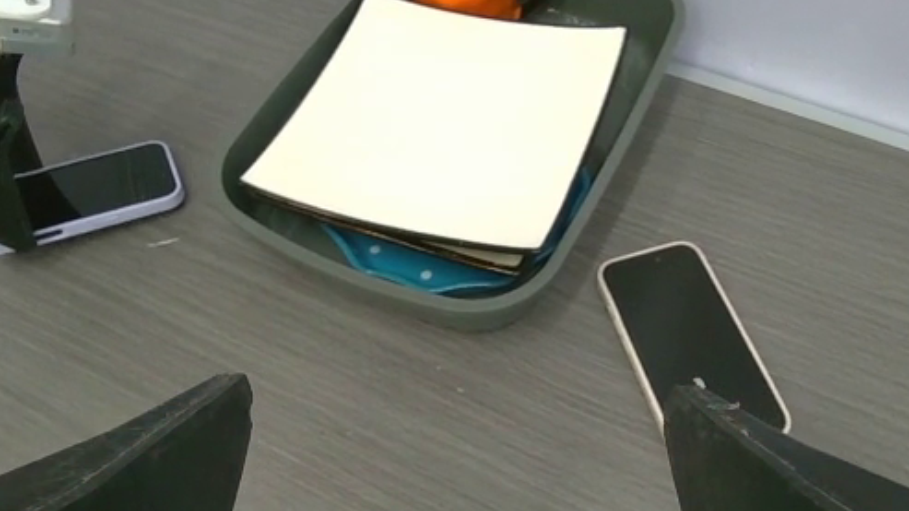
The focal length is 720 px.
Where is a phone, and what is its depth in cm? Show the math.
Pixel: (683, 336)
Edges: (638, 378), (743, 322)
Span in pixels = sqrt((743 - 638)^2 + (378 - 322)^2) = 119 px
True span: about 8.0 cm
Distance = focal length * true span / span in pixels = 720 * 8.0 / 119 = 48.4 cm
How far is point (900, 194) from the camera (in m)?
0.523
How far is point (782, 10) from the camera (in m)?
0.547
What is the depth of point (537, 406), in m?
0.456
